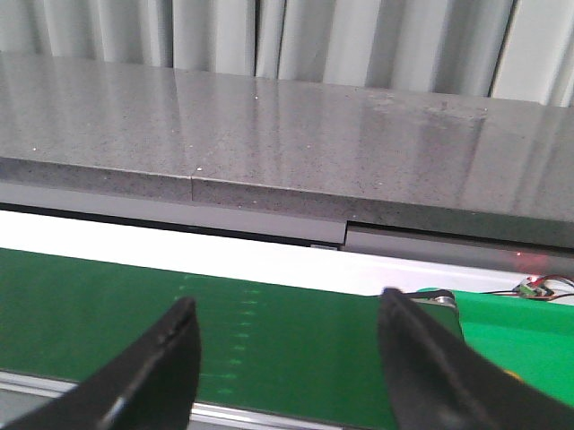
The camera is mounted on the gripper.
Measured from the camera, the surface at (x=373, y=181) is 63.6 centimeters away.
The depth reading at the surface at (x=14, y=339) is 37.8 centimeters.
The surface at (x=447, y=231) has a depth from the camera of 59.6 centimeters.
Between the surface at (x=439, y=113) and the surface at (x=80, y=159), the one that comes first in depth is the surface at (x=80, y=159).
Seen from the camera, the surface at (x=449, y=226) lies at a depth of 59.1 centimeters.
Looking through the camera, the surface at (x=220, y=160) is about 66.8 centimeters away.
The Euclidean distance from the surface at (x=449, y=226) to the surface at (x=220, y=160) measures 34.0 centimeters.
